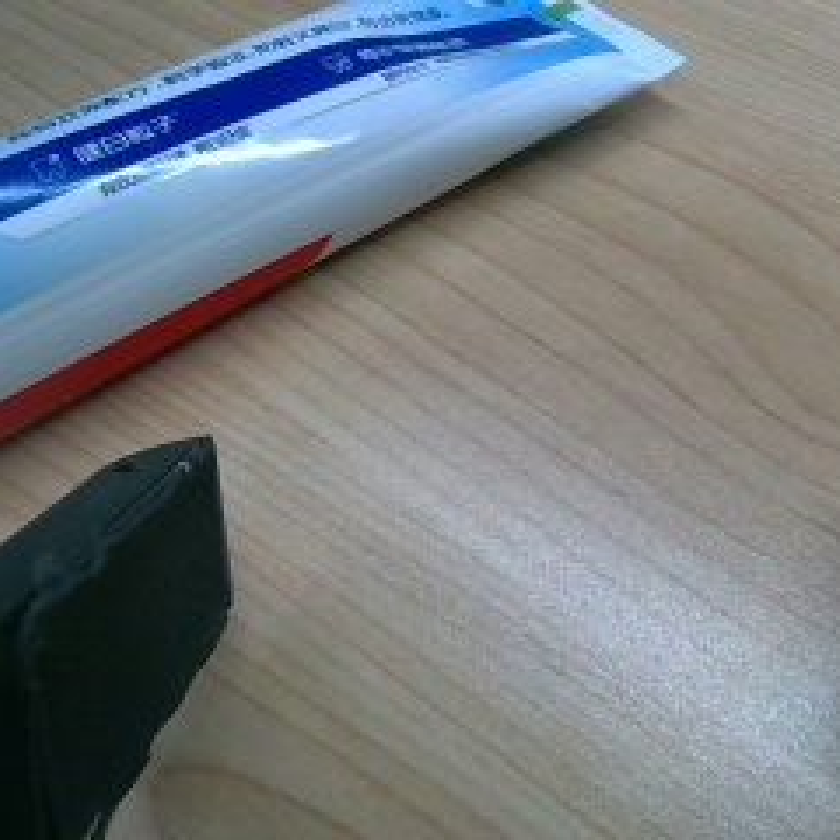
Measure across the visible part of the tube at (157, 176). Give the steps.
Physical size ≈ 3.7 cm
Edges: (113, 93), (229, 312)
Apparent size = √((229 - 113)² + (312 - 93)²) = 248 px
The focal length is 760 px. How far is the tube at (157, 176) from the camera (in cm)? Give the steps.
Depth = focal length · physical size / apparent size = 760 · 3.7 / 248 = 11.3 cm
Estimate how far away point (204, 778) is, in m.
0.097
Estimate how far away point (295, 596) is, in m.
0.108
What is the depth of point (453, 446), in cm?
11.8
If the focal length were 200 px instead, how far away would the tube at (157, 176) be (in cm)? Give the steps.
Depth = focal length · physical size / apparent size = 200 · 3.7 / 248 = 3.0 cm
